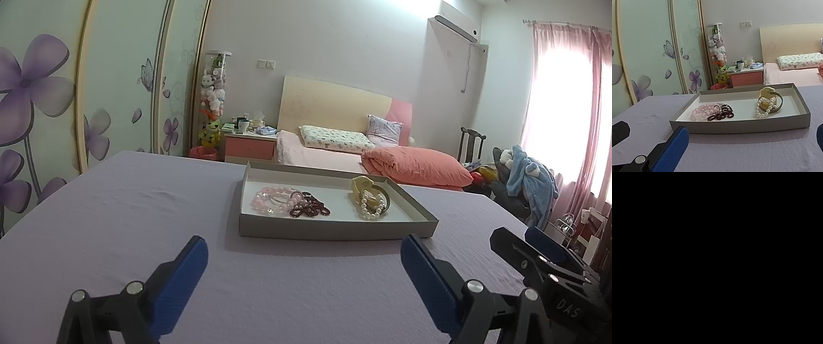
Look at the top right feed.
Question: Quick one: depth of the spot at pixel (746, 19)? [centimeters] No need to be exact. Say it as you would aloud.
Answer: two hundred seventeen centimetres

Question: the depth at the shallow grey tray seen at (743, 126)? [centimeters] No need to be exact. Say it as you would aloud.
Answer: thirty-one centimetres

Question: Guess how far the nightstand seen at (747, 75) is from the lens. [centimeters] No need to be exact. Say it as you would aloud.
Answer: two hundred seven centimetres

